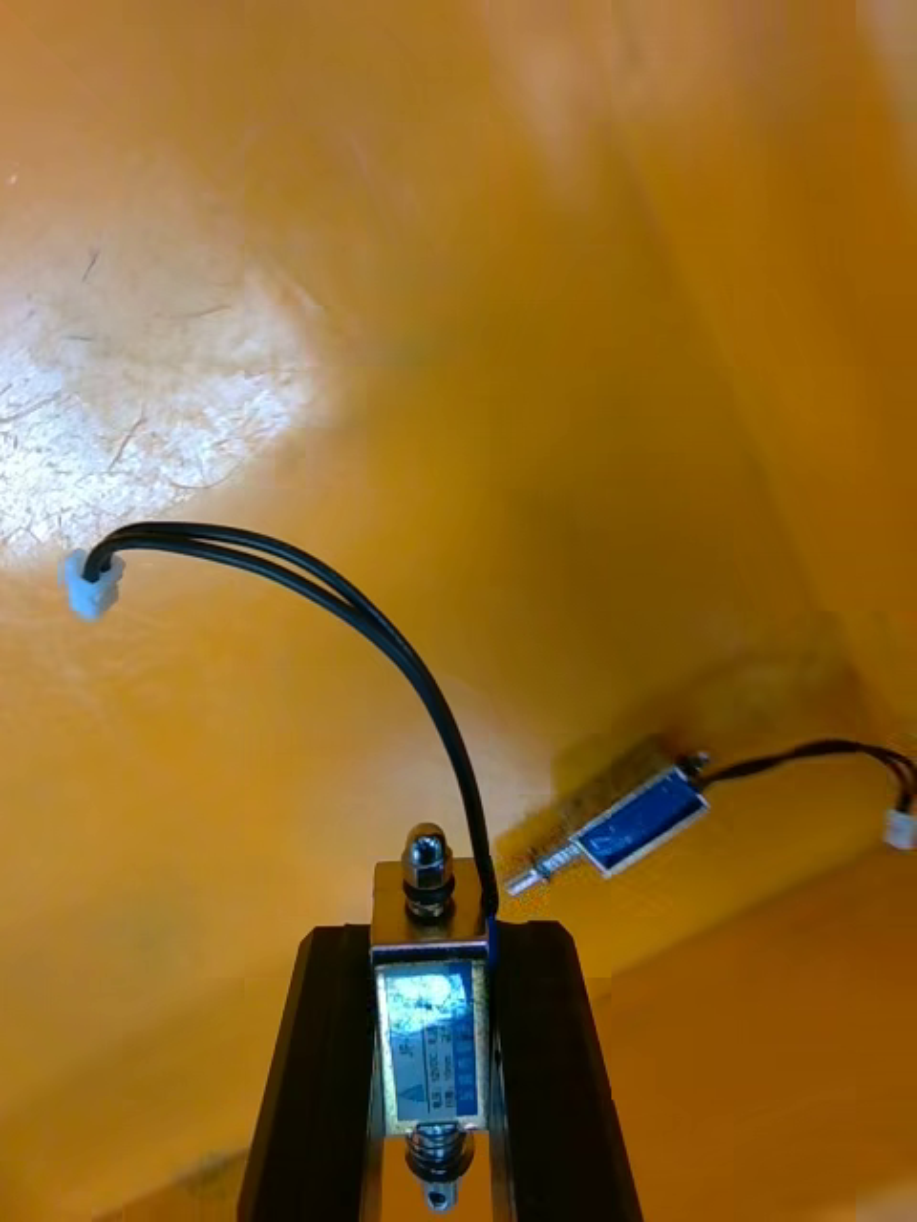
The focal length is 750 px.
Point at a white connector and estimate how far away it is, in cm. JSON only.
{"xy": [86, 600], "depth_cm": 15.9}
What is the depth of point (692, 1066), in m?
0.177
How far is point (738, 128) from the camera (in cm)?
13.7
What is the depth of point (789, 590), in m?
0.168
